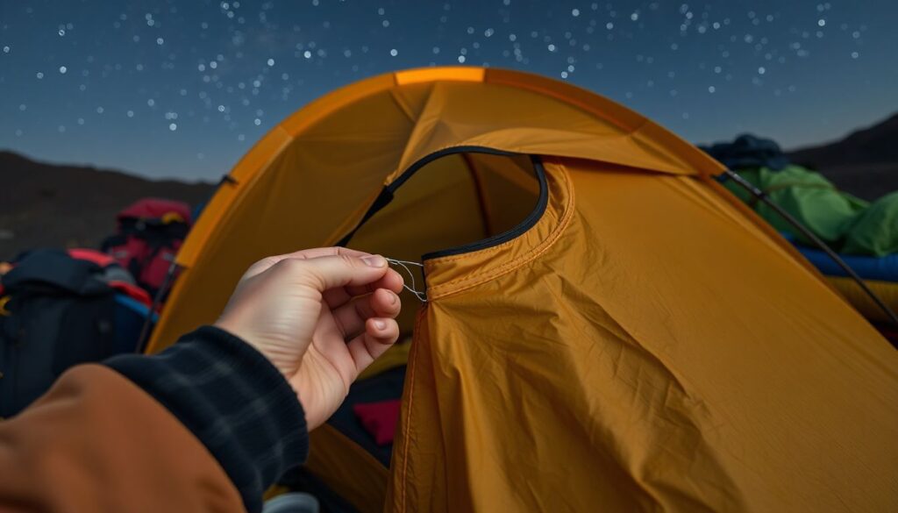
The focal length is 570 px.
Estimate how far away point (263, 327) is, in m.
0.53
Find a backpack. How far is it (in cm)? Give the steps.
Position in the image: (149, 239)
Edge pixels: (132, 275), (167, 199)
Size in pixels = √((167 - 132)² + (275 - 199)²) = 84 px
True size ≈ 35.0 cm
Depth = focal length · true size / size in pixels = 570 · 35.0 / 84 = 237.5 cm
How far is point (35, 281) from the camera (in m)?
1.37
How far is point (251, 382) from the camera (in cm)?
49.0
